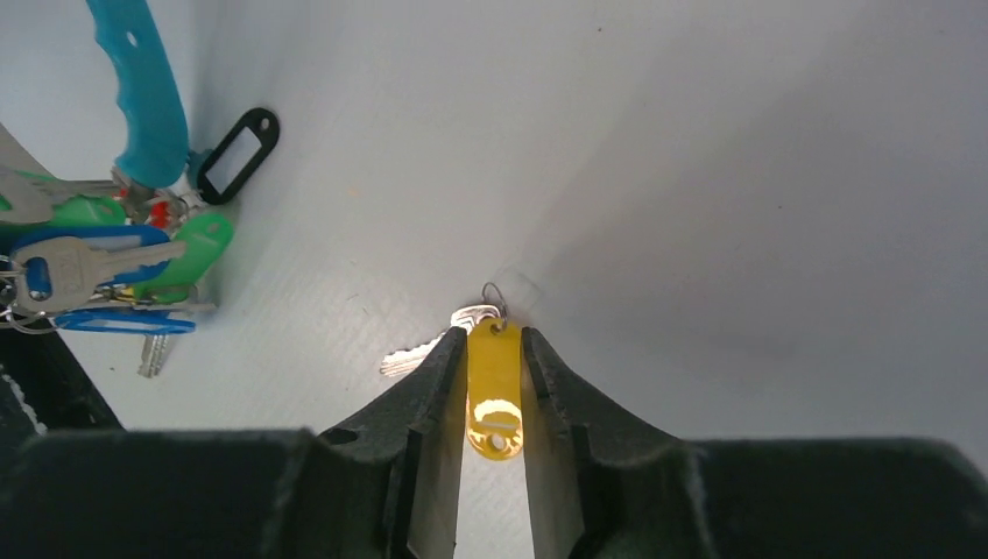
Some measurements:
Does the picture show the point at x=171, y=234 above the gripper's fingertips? yes
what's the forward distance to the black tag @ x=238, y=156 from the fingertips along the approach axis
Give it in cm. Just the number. 9.7
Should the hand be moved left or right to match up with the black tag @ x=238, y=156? left
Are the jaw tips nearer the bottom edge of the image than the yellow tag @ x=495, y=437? no
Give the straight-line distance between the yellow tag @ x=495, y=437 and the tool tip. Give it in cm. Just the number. 4.1
